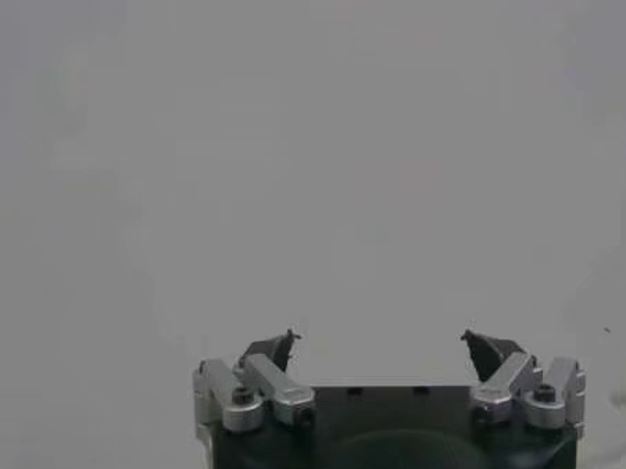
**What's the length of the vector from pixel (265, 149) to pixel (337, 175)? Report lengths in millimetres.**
Approx. 76mm.

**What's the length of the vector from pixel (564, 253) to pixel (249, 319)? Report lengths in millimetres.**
Approx. 337mm.

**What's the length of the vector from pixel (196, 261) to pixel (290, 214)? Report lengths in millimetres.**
Approx. 103mm.

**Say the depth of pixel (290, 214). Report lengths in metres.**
Approx. 0.460m.

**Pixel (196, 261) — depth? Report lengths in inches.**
Approx. 18.0in.

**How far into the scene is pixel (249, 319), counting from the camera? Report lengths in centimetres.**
Approx. 45.6cm.

